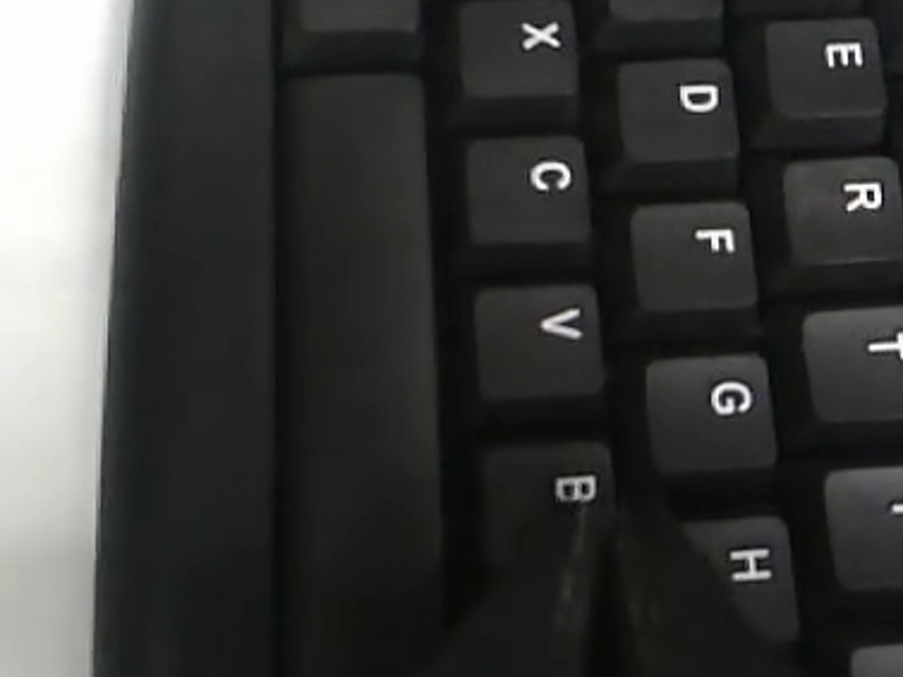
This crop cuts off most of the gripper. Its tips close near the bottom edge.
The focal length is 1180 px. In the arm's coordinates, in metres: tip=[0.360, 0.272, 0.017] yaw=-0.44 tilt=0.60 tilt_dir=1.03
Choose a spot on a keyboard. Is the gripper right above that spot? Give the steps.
Keyboard: pixel (772, 166)
Spot straight below the gripper: (594, 649)
Offset right in the picture ≈ 0.021 m
Offset up in the picture ≈ 0.057 m
Picture right, in the arm's axes = (cos(yaw), sin(yaw)) = (cos(-0.44), sin(-0.44)) = (0.905, -0.426)
Picture up, in the arm's axes = (-sin(yaw), cos(yaw)) = (0.426, 0.905)
Move = offset right · picture right + offset up · picture up = 0.021 · (0.905, -0.426) + 0.057 · (0.426, 0.905) = (0.043, 0.043) m
Target = tip + move = (0.360, 0.272) + (0.043, 0.043) = (0.403, 0.315) m
Distance to move = √(0.043² + 0.043²) = 0.061 m
Lined up (within 0.02 m)? 0.061 ≥ 0.02, so no
